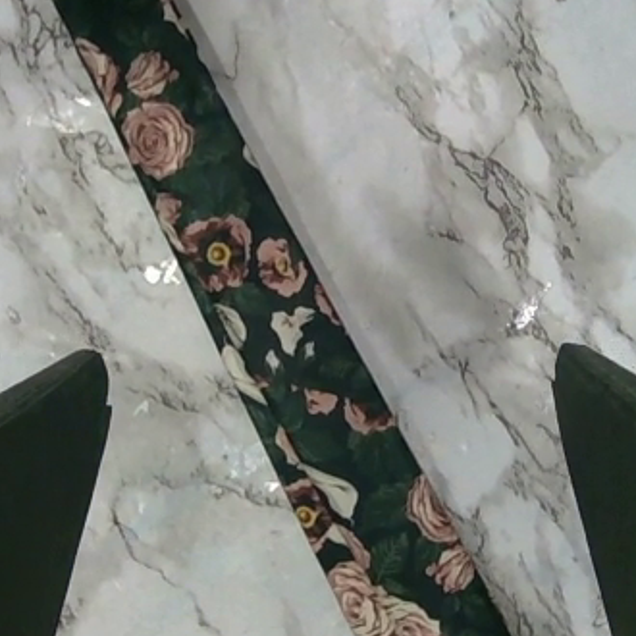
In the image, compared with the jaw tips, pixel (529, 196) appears higher.
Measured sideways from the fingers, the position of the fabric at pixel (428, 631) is 2.8cm right.
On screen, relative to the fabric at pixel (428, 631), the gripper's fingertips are higher.
